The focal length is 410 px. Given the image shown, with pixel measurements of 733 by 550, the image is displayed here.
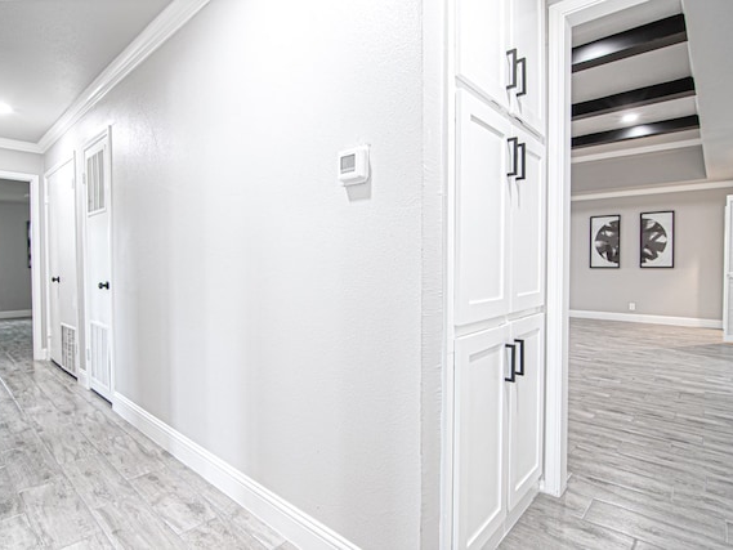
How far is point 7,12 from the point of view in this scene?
230 centimetres

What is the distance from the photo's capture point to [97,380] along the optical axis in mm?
3557

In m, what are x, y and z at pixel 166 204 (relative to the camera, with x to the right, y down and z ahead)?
(-1.22, -0.43, 2.47)

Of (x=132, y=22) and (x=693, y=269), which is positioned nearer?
(x=132, y=22)

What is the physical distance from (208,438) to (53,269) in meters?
4.02

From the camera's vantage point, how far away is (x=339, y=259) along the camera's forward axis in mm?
1463

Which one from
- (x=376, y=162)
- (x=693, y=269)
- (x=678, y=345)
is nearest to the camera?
(x=376, y=162)

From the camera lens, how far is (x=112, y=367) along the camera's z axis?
319 centimetres

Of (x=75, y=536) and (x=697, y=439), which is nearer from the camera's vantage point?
(x=75, y=536)

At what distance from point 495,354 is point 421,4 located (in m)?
1.18

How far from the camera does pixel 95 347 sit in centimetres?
356

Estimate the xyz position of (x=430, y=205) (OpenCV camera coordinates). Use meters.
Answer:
(0.19, -0.21, 1.24)

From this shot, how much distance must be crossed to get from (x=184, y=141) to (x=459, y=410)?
2.04 m

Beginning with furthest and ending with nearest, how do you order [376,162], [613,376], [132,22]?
[613,376], [132,22], [376,162]

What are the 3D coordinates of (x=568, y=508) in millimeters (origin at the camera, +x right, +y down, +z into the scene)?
(920, 1064, 1903)

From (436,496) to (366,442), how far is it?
0.27 meters

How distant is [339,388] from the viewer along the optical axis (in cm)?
147

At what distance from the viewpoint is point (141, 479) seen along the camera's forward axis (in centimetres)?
214

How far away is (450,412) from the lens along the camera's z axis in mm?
1298

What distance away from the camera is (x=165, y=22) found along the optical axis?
2358mm

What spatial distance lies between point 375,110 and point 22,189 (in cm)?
848

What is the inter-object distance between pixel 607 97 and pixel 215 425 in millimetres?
5275

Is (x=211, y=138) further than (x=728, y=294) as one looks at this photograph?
No
